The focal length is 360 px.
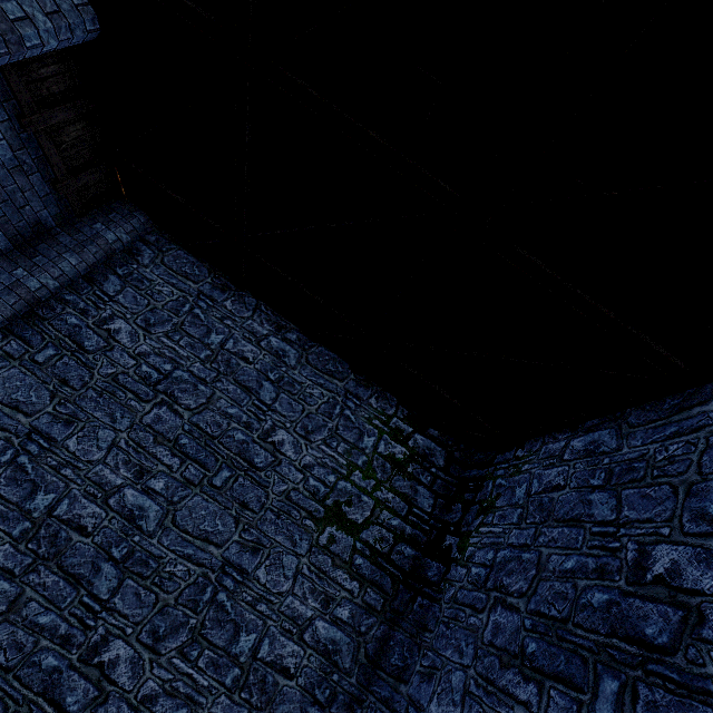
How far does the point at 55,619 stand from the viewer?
15.1 feet

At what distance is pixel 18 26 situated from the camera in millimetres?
3816

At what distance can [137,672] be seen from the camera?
182 inches

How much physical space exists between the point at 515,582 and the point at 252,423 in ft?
14.9

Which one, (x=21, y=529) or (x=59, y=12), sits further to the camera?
(x=21, y=529)

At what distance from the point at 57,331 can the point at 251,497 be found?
4.33m

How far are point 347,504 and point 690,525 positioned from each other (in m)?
4.56

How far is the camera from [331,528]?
600 cm

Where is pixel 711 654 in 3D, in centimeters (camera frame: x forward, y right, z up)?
(235, 233, -196)

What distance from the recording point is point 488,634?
4.07 metres

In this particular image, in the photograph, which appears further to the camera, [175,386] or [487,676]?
[175,386]

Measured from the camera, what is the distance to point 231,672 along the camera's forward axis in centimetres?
488

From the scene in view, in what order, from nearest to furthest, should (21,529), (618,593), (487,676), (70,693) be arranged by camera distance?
(618,593)
(487,676)
(70,693)
(21,529)

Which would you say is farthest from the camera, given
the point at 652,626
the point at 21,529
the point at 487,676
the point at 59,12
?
the point at 21,529

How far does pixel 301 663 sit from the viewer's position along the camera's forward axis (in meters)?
5.14

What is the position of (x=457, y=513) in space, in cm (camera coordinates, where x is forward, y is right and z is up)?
(628, 178, -276)

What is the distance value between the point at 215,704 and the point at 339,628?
1812 mm

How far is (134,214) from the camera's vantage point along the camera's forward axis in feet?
23.1

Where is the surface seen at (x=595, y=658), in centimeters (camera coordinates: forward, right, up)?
(294, 197, -249)

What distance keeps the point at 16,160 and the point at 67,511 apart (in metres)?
5.20

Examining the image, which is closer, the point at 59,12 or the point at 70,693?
the point at 59,12

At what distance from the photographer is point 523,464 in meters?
5.61

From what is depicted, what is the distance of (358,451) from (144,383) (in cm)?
394
